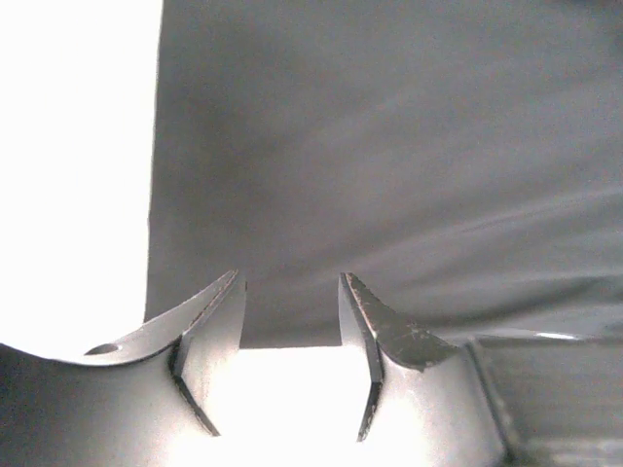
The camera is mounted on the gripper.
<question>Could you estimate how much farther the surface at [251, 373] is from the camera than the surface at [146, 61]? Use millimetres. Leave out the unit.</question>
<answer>138</answer>
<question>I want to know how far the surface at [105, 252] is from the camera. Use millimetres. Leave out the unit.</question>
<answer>229</answer>
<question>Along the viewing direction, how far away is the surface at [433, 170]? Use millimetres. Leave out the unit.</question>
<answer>213</answer>
